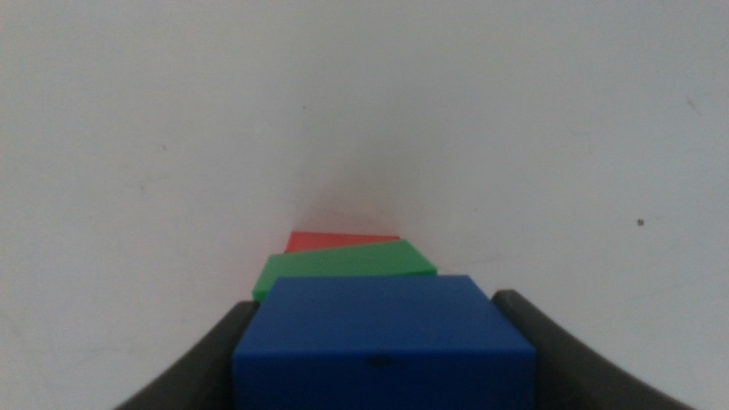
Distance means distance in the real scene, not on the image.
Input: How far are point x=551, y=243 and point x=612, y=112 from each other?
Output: Point x=551, y=243 and point x=612, y=112 are 6.9 cm apart.
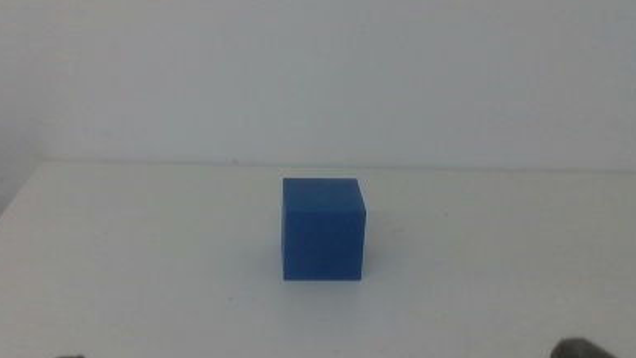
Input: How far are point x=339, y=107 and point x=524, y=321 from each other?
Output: Point x=339, y=107 and point x=524, y=321 are 25.7 cm apart.
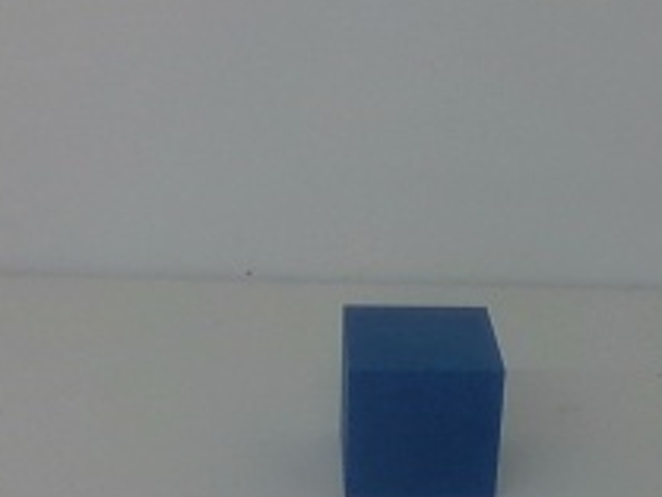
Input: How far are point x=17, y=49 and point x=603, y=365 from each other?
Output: Point x=17, y=49 and point x=603, y=365 are 27.8 cm apart.
